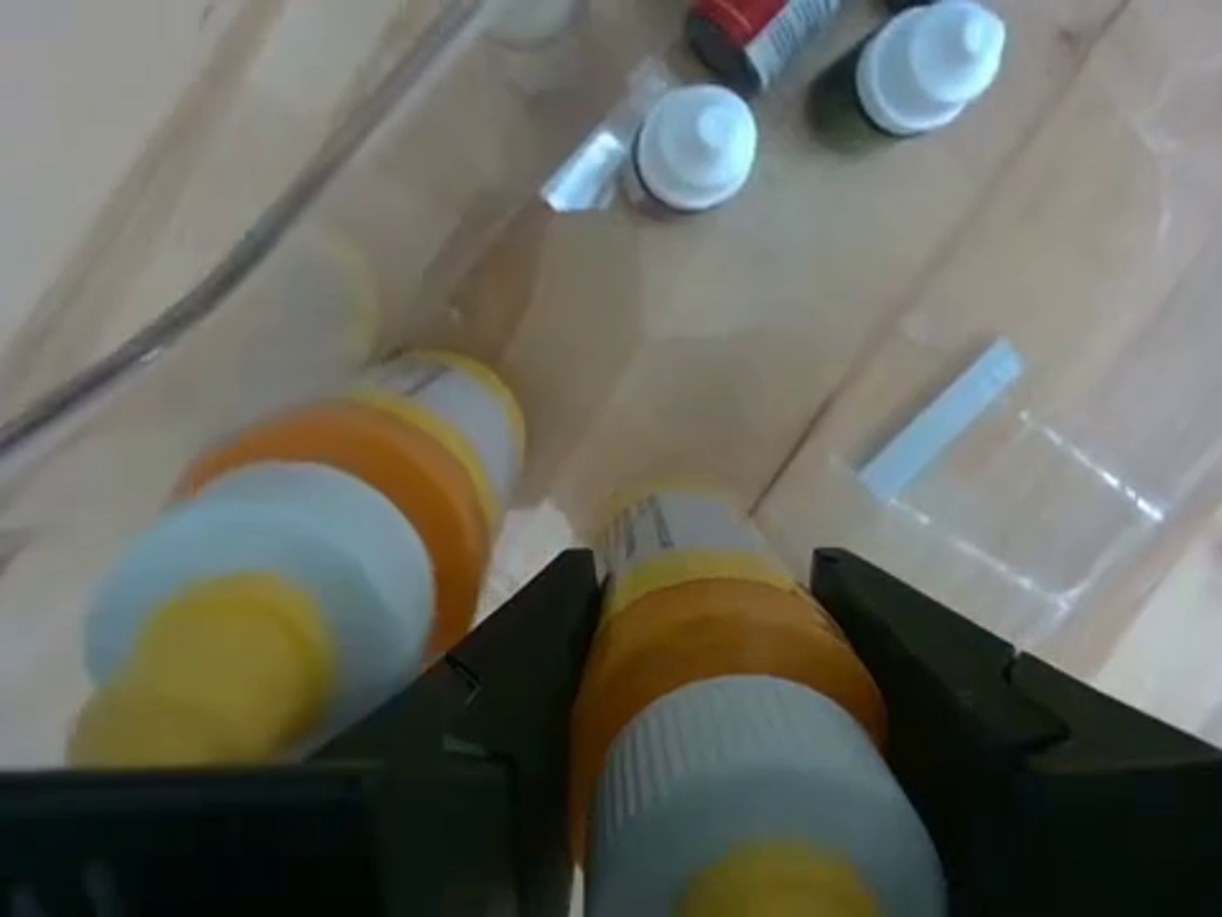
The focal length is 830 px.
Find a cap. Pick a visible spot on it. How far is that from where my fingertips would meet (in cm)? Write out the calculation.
Where the fingertips would meet: pixel (724, 595), depth ≈ 10.9 cm
Cap: pixel (701, 131), depth ≈ 11.6 cm
Forward = object depth - fingertip depth = 11.6 - 10.9 = 0.7 cm
Right of the fingertips ≈ -0.2 cm
Down from the fingertips ≈ -6.4 cm
Straight-line distance = sqrt(forward^2 + right^2 + down^2) = sqrt(0.7^2 + (-0.2)^2 + (-6.4)^2) = 6.4 cm
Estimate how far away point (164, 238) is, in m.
0.154
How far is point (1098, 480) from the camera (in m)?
0.184
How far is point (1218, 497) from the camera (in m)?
0.188
